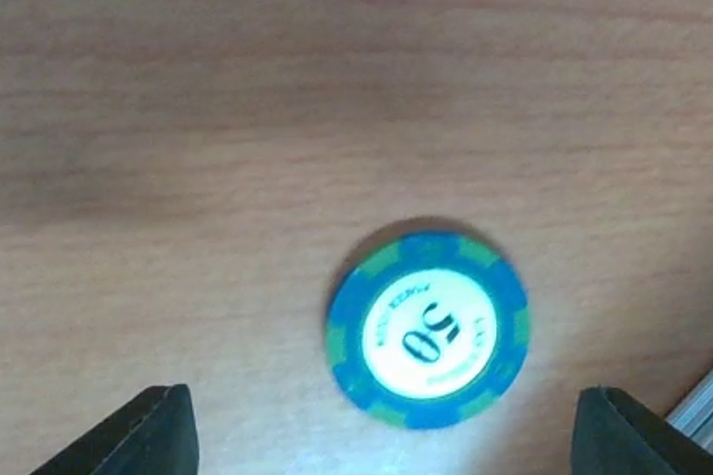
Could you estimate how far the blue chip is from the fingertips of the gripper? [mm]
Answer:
36mm
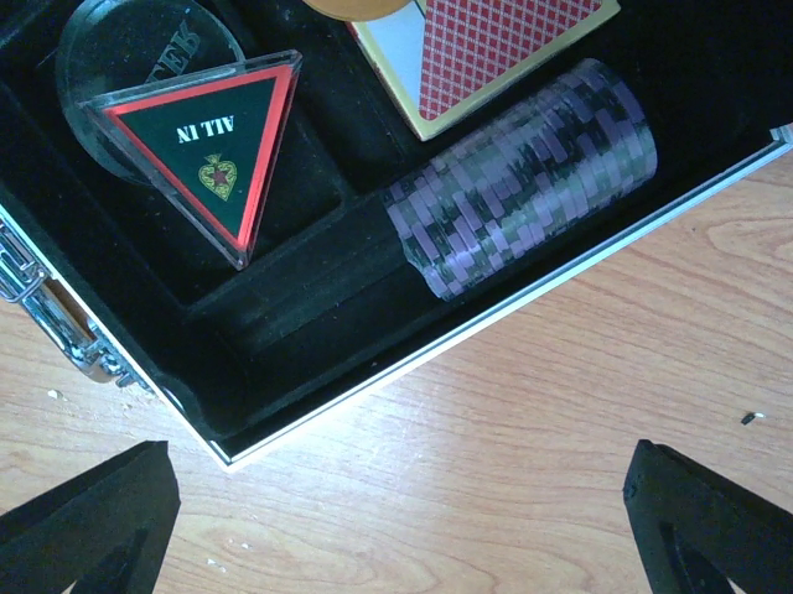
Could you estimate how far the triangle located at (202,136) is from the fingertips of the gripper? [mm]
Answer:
119mm
